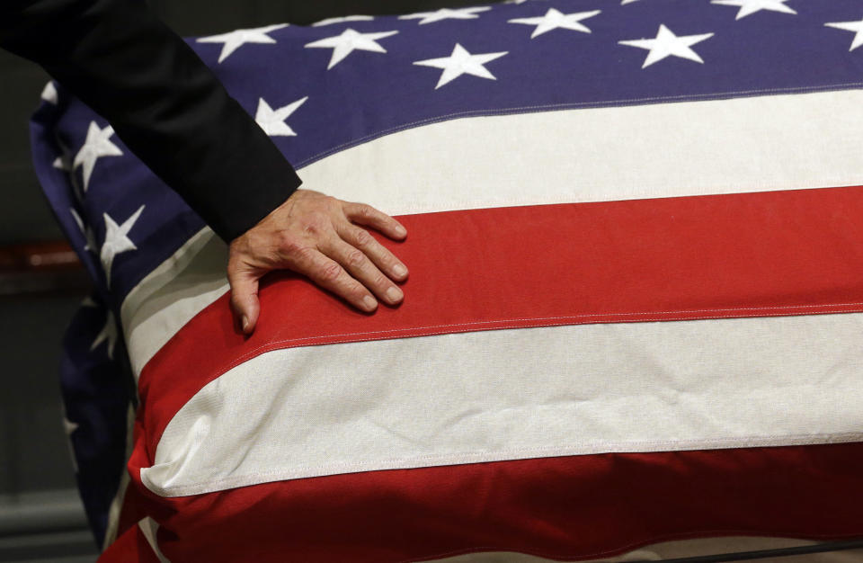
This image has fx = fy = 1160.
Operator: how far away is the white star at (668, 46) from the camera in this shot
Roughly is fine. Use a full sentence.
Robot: From the lens, the white star at (668, 46) is about 43 inches away.
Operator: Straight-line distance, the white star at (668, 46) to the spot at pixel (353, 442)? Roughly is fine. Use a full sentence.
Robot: The 3D distance between the white star at (668, 46) and the spot at pixel (353, 442) comes to 19 inches.
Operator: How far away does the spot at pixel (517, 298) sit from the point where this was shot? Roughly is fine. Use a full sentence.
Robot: In camera coordinates, the spot at pixel (517, 298) has a depth of 37 inches.
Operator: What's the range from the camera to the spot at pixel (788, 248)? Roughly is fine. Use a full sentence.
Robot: Along the camera's viewing axis, the spot at pixel (788, 248) is 38 inches out.
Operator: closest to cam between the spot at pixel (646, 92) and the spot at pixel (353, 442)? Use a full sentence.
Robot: For the spot at pixel (646, 92) versus the spot at pixel (353, 442), closer to the camera is the spot at pixel (353, 442).
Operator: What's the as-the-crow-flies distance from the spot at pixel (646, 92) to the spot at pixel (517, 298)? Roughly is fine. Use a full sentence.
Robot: The spot at pixel (646, 92) and the spot at pixel (517, 298) sit about 10 inches from each other.
